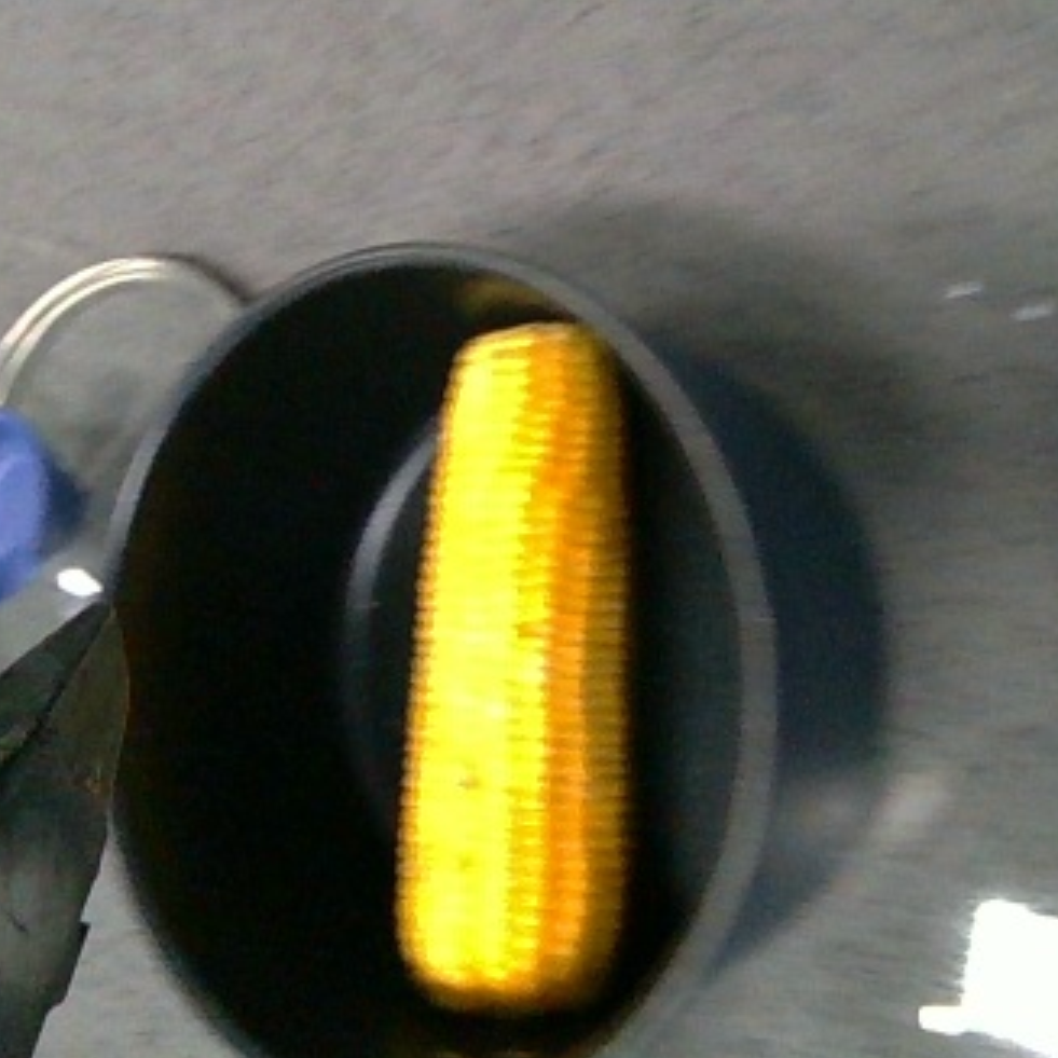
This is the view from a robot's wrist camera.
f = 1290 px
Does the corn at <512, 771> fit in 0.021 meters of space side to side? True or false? false
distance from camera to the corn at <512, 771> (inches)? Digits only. 10.6
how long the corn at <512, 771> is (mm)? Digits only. 143
